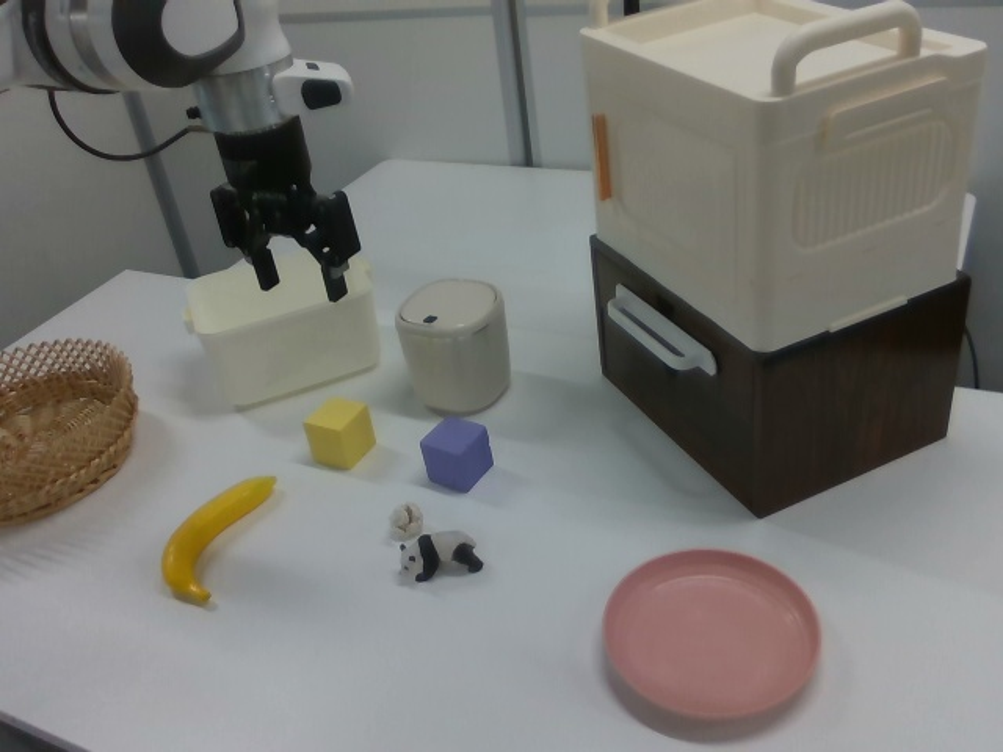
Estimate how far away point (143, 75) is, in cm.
68.6
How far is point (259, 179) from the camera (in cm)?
81.7
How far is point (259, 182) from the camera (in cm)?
81.8
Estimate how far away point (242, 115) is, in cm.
78.1
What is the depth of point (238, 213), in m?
0.905
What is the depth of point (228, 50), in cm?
73.2
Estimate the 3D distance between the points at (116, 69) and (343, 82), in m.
0.188
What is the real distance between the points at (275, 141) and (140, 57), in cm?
15.0
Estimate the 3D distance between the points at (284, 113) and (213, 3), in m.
0.115
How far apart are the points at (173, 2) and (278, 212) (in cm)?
21.2
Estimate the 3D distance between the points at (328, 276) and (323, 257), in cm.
2.1
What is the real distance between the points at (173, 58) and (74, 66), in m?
0.081
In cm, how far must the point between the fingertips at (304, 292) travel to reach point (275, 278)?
4.2
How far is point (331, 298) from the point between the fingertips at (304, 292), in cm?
4.5
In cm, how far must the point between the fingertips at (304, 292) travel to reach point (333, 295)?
4.8
